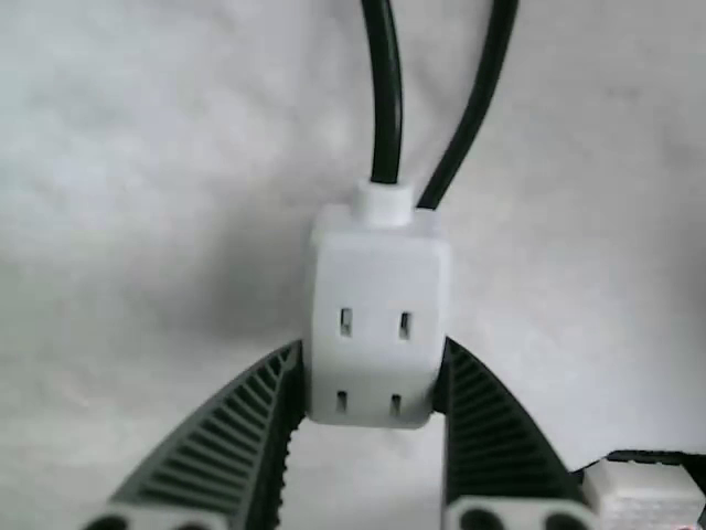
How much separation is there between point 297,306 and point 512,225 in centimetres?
5.8

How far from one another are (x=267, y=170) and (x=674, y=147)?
0.318ft

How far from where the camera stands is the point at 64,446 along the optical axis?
15.0 cm

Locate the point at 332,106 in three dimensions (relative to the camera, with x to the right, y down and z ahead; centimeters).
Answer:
(-0.2, -2.9, 9.6)

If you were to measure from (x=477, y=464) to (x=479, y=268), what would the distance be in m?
0.059

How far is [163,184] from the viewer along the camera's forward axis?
10.0cm

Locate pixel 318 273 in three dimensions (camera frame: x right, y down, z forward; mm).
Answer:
(-5, 3, 100)

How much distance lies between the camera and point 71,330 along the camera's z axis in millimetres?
120

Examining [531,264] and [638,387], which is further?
[638,387]

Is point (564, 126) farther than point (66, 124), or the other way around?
point (564, 126)

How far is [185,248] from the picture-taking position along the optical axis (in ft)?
0.364

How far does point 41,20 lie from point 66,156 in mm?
24

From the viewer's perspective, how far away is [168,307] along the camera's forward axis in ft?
0.399

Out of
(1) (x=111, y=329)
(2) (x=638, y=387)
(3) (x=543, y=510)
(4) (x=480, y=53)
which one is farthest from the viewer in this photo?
(2) (x=638, y=387)

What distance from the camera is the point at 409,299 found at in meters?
0.101

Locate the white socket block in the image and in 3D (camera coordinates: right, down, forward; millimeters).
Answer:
(375, 319), at (7, 12, 103)

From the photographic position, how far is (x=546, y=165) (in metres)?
0.116

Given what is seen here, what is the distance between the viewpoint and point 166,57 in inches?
3.32
